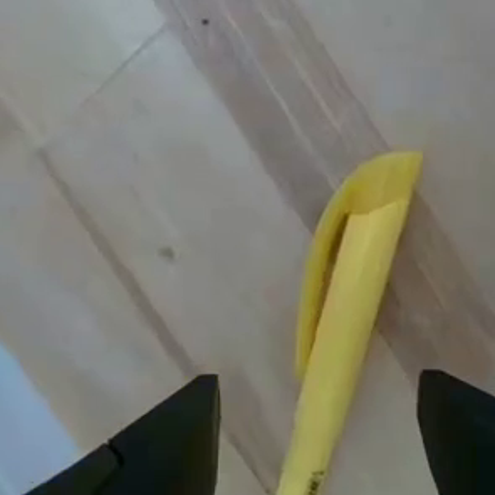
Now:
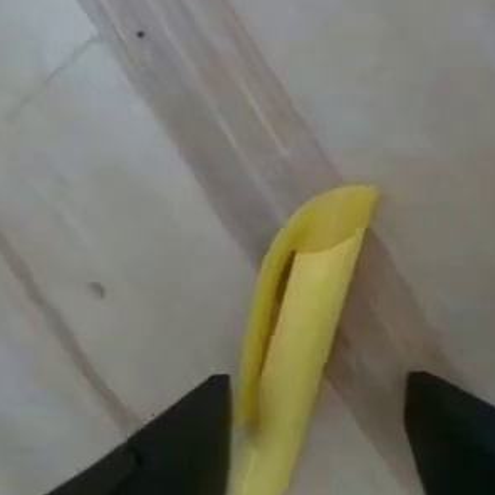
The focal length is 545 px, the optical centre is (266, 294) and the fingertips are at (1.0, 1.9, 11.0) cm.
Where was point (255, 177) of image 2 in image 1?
[309, 146]
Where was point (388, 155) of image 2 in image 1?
[429, 121]
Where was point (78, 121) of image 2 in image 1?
[150, 102]
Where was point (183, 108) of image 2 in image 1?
[241, 87]
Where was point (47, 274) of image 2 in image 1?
[125, 244]
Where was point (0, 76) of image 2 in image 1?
[81, 64]
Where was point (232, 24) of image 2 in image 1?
[283, 10]
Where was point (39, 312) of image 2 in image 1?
[118, 277]
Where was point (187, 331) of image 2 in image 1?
[247, 288]
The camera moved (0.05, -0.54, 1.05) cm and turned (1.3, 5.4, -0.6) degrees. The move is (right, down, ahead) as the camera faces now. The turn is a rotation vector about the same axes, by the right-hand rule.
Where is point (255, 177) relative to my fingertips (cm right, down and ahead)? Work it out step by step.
Match in image 1: (309, 146)
Lens distortion: small
Corrected for the turn = (309, 146) rotated by (-1.3, -5.4, 0.6) degrees = (259, 160)
Shift in y = 160 - 177 = -17 px
Pixels from centre = 160 - 294 = -134 px
Depth = (focal length * move down - pixels from centre * move ahead) / shift = (545 * (-0.54) - (-134) * 1.05) / (-17) = (-294.3 - (-140.7)) / (-17) = -153.6 / (-17) = 9.0 cm
Right of the camera = (x - centre x) * depth / focal length = (255 - 266) * 9.0 / 545 = -0.2 cm
Down from the camera = (y - centre y) * depth / focal length = (177 - 294) * 9.0 / 545 = -1.9 cm
From the fingertips = (right, down, depth) - fingertips = (-0.2, -1.9, 9.0) - (1.0, 1.9, 11.0) = (-1.2, -3.8, -2.0) cm
Would the fingertips close on that exact spot? no
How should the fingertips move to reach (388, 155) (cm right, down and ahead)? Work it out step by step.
Match in image 1: (429, 121)
Lens distortion: small
Corrected for the turn = (429, 121) rotated by (-1.3, -5.4, 0.6) degrees = (375, 140)
Shift in y = 140 - 155 = -15 px
Pixels from centre = 140 - 294 = -154 px
Depth = (focal length * move down - pixels from centre * move ahead) / shift = (545 * (-0.54) - (-154) * 1.05) / (-15) = (-294.3 - (-161.7)) / (-15) = -132.6 / (-15) = 8.8 cm
Right of the camera = (x - centre x) * depth / focal length = (388 - 266) * 8.8 / 545 = 2.0 cm
Down from the camera = (y - centre y) * depth / focal length = (155 - 294) * 8.8 / 545 = -2.2 cm
From the fingertips = (right, down, depth) - fingertips = (2.0, -2.2, 8.8) - (1.0, 1.9, 11.0) = (1.0, -4.1, -2.2) cm
Would the fingertips close on that exact spot? no
